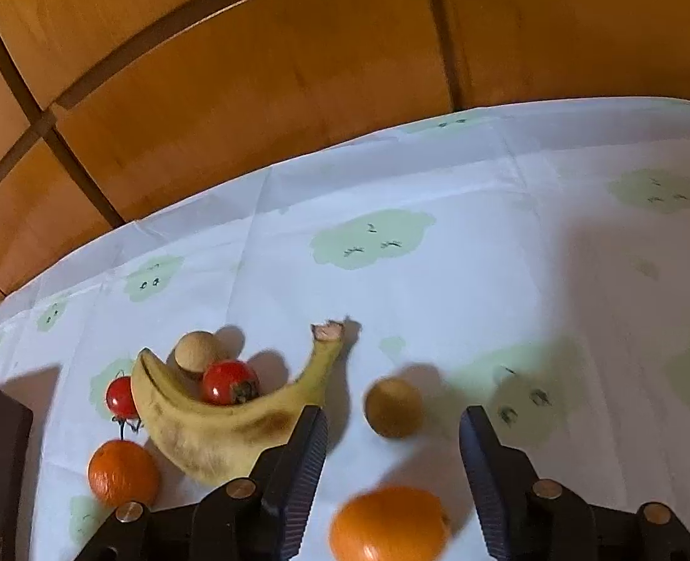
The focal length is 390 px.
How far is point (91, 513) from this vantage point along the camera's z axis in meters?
0.163

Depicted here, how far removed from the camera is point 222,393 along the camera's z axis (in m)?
0.161

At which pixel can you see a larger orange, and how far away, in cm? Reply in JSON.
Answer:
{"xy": [122, 471], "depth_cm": 14.3}

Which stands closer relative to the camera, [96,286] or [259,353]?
[259,353]

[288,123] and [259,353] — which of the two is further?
[288,123]

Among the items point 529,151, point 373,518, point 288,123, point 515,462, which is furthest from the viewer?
point 288,123

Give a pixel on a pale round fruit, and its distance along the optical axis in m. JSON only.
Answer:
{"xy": [195, 353], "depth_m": 0.186}

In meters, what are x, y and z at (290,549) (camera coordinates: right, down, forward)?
(-0.014, 0.057, 0.068)

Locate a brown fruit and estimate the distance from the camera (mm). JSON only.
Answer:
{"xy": [393, 406], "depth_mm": 134}

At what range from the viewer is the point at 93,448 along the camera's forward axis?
0.637ft

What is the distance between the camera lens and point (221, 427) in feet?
0.464

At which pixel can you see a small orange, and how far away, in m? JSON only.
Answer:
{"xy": [387, 533], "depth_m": 0.096}

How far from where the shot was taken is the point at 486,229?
0.644ft

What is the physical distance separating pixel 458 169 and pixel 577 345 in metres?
0.142

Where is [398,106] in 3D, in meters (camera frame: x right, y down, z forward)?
(0.040, -0.144, 0.293)

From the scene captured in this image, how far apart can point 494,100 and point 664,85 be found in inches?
6.81

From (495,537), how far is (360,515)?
0.163 feet

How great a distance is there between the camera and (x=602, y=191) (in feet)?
0.612

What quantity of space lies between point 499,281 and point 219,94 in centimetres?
26.7

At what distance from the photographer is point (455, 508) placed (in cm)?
11.8

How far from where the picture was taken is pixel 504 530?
2.43 inches
